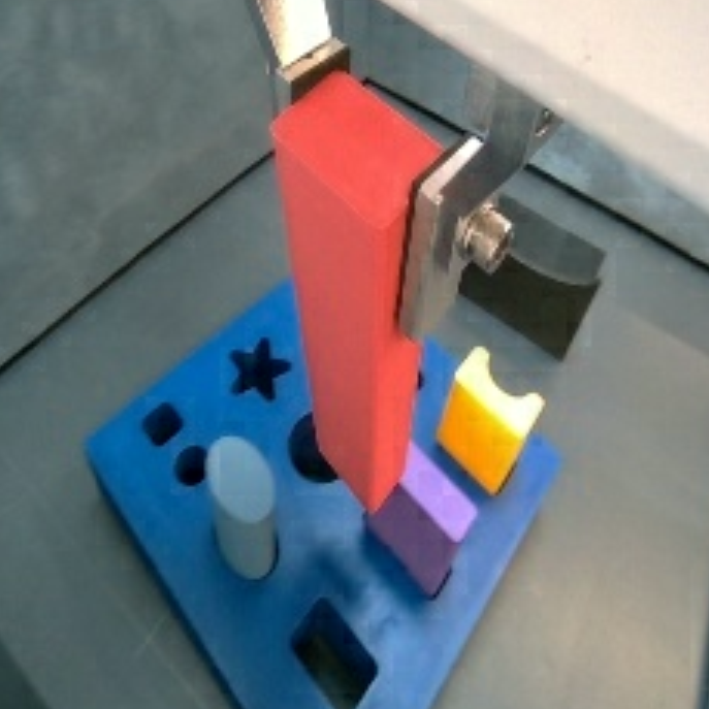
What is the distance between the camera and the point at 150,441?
0.324 m

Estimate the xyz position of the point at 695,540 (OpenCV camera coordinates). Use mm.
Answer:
(261, 107, 381)

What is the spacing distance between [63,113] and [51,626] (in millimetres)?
321

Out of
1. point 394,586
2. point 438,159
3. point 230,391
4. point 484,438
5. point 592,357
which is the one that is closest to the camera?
point 438,159

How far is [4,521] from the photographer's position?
1.033ft

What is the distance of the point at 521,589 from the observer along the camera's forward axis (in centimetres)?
34.1

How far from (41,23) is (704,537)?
63.2 cm

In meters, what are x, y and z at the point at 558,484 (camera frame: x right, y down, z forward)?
(0.162, 0.078, 0.391)

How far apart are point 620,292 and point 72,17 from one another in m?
0.580

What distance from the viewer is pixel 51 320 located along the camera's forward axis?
40.1 cm

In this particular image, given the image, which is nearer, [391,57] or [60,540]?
[60,540]

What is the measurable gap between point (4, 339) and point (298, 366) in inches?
9.56

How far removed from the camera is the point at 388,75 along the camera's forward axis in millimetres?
694

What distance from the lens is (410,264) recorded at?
0.404 ft

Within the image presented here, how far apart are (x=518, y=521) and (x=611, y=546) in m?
0.109

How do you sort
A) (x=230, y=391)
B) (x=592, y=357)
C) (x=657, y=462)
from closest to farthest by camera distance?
(x=230, y=391) → (x=657, y=462) → (x=592, y=357)

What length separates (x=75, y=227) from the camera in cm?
41.8

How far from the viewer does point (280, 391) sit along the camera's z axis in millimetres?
338

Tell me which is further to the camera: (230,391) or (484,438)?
(230,391)

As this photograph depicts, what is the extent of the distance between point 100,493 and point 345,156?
30.0cm

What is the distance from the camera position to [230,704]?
0.275 metres

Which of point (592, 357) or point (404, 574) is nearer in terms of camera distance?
point (404, 574)

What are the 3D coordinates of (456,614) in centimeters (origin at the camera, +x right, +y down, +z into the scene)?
(5.7, 11.0, 27.5)
